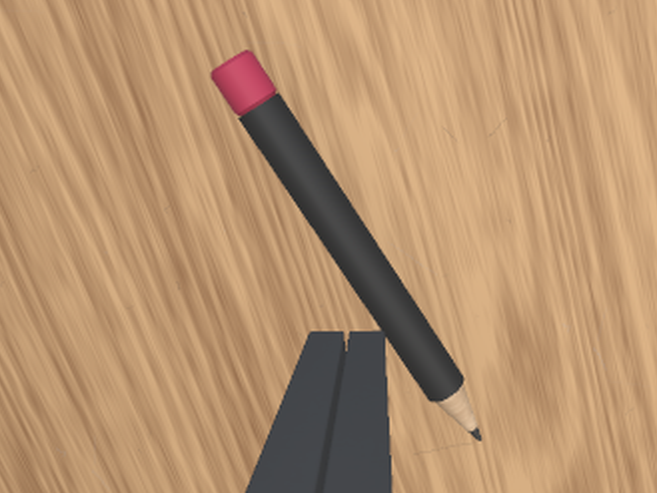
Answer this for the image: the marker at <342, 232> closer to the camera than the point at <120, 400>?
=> yep
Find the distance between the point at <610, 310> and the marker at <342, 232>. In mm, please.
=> 83 mm
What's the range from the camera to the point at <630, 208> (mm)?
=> 187 mm
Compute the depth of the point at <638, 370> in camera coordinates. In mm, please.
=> 203 mm
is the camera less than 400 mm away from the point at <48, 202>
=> yep
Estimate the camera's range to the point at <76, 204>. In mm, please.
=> 202 mm
